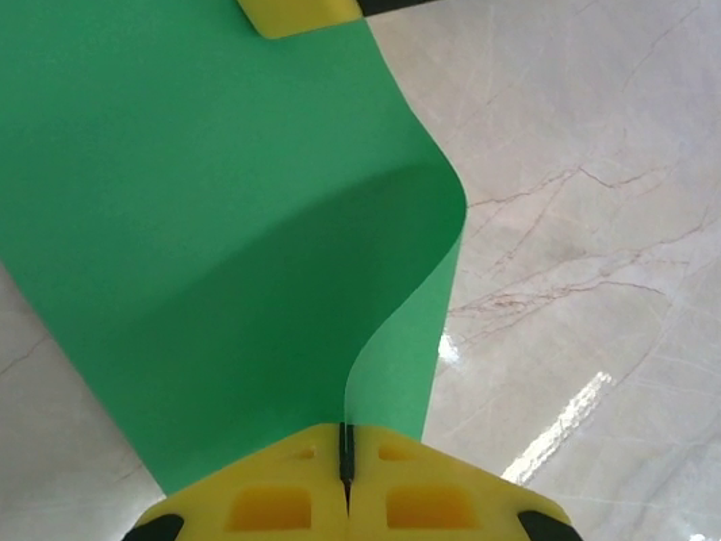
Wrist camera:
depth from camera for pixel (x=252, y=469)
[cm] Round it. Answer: Around 7 cm
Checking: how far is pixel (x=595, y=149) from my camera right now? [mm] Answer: Around 166 mm
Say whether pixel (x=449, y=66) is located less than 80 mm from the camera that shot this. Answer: Nope
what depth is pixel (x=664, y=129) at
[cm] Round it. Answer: Around 18 cm
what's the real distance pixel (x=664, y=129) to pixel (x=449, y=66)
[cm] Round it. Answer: Around 9 cm
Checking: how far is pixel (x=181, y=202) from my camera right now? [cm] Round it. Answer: Around 11 cm
